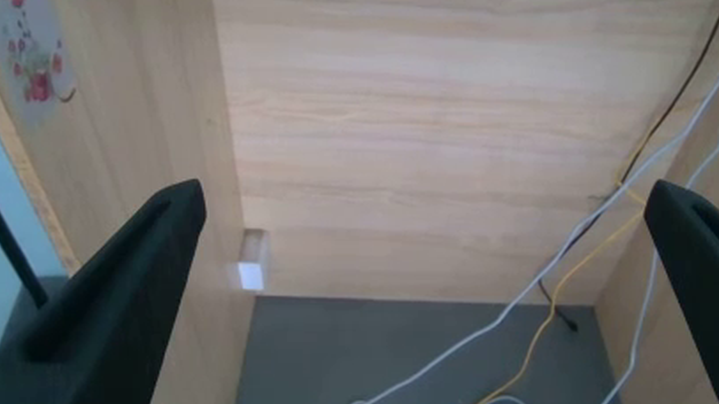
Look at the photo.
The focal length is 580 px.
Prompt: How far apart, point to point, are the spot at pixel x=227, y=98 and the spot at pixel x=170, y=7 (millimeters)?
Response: 312 millimeters.

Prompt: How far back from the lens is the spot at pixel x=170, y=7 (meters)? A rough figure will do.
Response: 0.62 meters.

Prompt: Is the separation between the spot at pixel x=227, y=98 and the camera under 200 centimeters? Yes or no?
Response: Yes.

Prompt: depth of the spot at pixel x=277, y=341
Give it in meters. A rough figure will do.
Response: 1.20 meters.

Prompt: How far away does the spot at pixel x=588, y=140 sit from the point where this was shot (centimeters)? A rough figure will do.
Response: 97 centimeters.

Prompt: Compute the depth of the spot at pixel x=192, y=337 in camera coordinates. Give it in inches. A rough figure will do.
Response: 30 inches.

